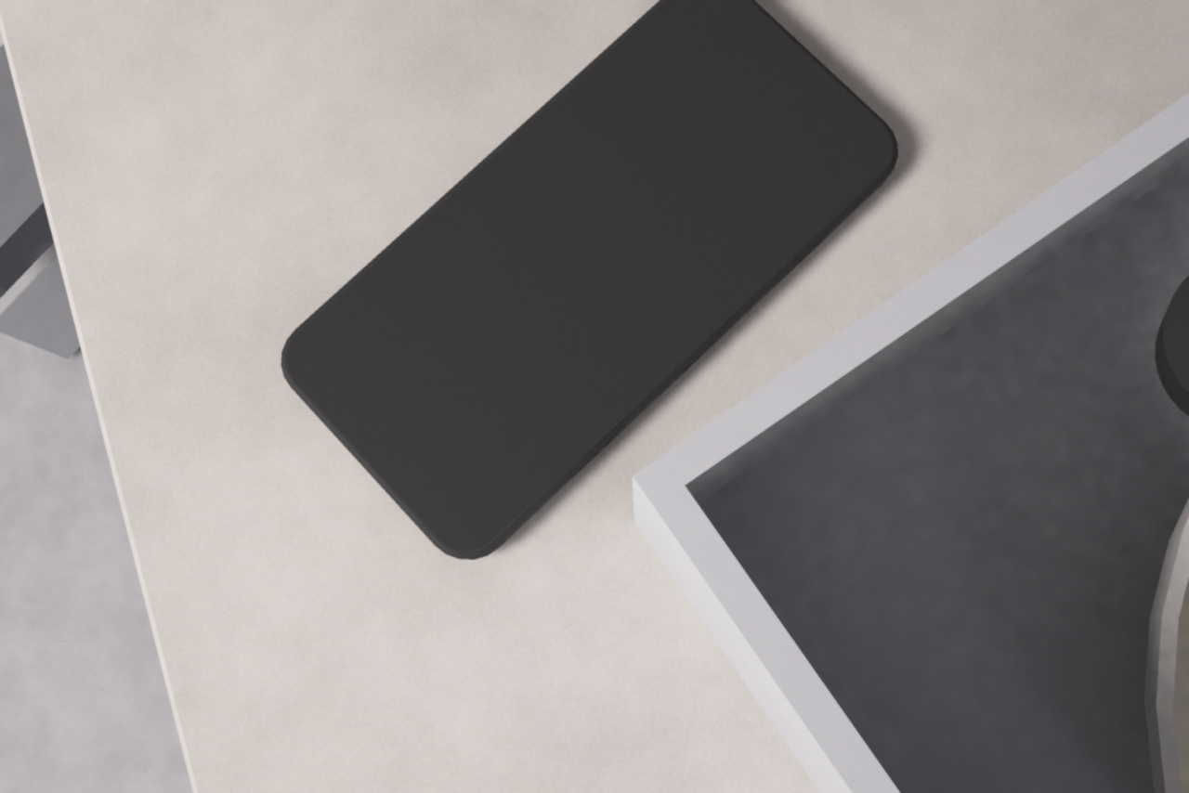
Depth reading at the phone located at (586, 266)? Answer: ~11.1 inches
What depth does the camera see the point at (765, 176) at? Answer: ~11.2 inches
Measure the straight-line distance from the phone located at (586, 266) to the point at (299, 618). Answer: ~4.5 inches
